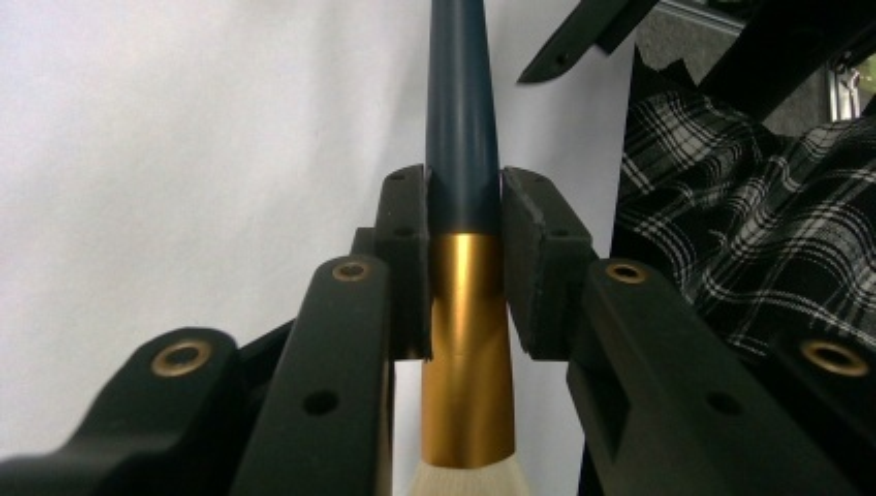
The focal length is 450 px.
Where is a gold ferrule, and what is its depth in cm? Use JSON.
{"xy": [465, 370], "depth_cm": 8.7}
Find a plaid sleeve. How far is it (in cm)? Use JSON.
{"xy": [746, 201], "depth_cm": 22.9}
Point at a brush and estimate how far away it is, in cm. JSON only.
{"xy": [470, 466], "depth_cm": 8.4}
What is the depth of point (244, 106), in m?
0.18
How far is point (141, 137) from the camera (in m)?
0.17
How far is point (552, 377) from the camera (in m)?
0.16
